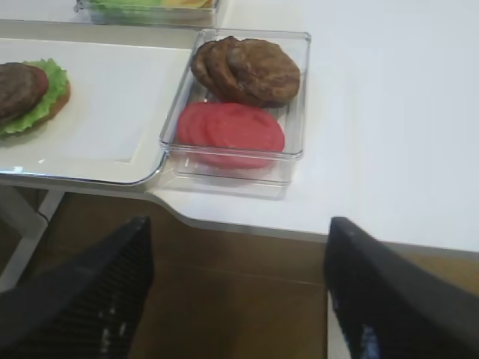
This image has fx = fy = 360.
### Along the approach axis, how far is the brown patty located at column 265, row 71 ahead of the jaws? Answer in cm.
About 30.0 centimetres along the axis.

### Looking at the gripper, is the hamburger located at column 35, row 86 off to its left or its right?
Pretty sure it's left.

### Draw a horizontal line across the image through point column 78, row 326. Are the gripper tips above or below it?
In the image, the gripper tips are above point column 78, row 326.

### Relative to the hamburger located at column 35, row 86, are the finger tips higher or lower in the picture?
In the picture, the finger tips appear lower than the hamburger located at column 35, row 86.

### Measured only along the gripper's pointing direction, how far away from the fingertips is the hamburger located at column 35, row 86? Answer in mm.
Around 301 millimetres forward.

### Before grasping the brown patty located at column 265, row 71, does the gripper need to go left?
no

